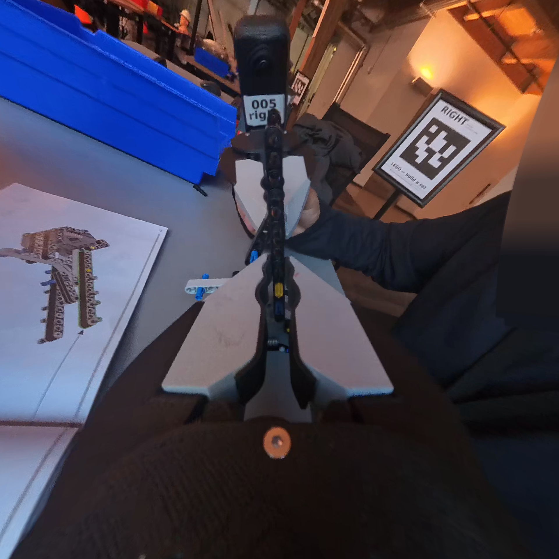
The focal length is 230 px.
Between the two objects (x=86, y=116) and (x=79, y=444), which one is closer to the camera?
(x=79, y=444)

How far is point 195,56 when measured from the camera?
1961 millimetres

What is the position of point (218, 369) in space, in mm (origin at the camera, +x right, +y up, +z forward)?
(-18, -27, 69)

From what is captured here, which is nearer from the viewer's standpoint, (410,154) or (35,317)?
(35,317)

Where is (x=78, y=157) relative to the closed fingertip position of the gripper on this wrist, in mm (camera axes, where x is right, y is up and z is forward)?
(-242, 132, 130)

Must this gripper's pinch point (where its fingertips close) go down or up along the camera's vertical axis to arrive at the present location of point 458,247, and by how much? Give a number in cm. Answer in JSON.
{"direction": "up", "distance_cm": 3.1}

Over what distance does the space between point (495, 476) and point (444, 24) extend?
6.425 meters

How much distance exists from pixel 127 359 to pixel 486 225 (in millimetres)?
427

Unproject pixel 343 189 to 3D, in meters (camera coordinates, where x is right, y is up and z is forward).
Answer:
(0.314, 0.445, 1.157)

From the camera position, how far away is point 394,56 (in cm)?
451.2

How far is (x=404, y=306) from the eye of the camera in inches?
87.54

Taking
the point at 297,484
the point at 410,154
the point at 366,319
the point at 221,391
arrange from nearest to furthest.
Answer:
the point at 297,484, the point at 221,391, the point at 366,319, the point at 410,154

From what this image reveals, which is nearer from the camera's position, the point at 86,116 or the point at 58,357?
the point at 58,357

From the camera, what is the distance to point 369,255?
0.404 meters

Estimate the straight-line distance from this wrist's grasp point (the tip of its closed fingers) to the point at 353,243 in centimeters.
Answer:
27.0

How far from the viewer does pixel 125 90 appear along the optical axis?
28.7 centimetres

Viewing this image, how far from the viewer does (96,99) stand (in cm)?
29.4

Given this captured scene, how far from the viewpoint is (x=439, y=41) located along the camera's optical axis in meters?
4.094

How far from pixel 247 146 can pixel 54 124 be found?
28.8cm

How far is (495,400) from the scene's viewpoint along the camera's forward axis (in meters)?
0.210

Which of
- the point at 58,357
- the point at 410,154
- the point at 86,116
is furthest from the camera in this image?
the point at 410,154

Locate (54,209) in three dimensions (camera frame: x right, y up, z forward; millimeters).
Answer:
(-201, 63, 210)

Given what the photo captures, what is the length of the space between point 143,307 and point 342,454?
0.180 metres

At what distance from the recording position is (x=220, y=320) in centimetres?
8.6

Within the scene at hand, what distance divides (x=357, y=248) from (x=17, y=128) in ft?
1.525

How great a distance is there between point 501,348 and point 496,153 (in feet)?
18.698

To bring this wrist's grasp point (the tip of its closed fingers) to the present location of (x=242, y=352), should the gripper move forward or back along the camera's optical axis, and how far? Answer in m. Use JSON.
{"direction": "back", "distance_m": 0.078}
